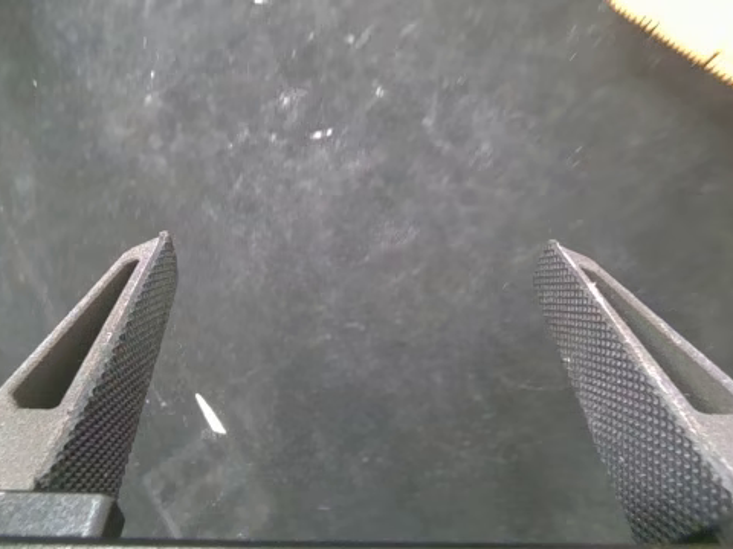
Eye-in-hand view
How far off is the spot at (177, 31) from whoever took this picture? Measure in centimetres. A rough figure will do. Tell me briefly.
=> Roughly 28cm.
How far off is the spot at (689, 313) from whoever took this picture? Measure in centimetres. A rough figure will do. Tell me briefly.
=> Roughly 21cm.
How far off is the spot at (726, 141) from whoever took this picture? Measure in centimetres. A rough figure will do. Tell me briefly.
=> Roughly 22cm.
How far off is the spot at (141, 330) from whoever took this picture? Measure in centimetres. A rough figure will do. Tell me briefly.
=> Roughly 11cm.
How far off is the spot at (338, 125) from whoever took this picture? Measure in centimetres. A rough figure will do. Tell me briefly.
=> Roughly 25cm.
